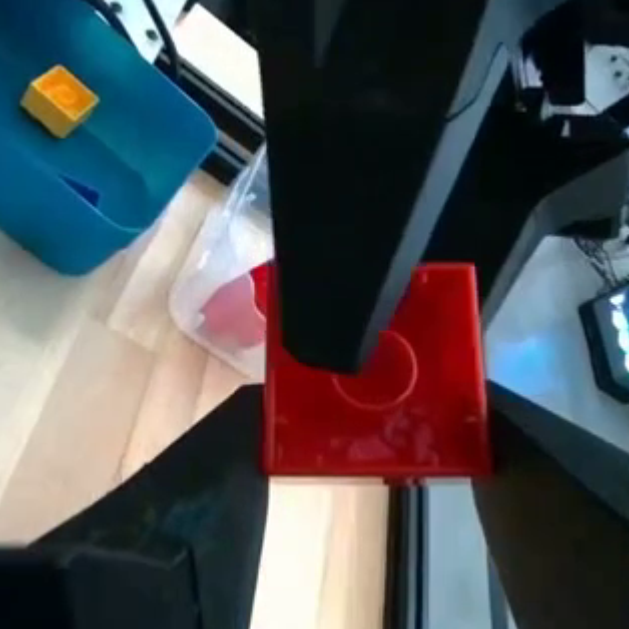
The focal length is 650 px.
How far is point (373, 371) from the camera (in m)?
0.094
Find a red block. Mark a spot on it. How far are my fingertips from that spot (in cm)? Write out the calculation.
Where the fingertips would meet: at (347, 418), depth ≈ 10.9 cm
Red block: at (375, 397), depth ≈ 9.3 cm
Forward = object depth − fingertip depth = 9.3 − 10.9 = -1.6 cm
Right of the fingertips ≈ 0.2 cm
Down from the fingertips ≈ -0.6 cm
Distance = √(forward² + right² + down²) = √((-1.6)² + 0.2² + (-0.6)²) = 1.7 cm
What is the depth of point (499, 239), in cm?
13.3
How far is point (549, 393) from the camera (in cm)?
266.0
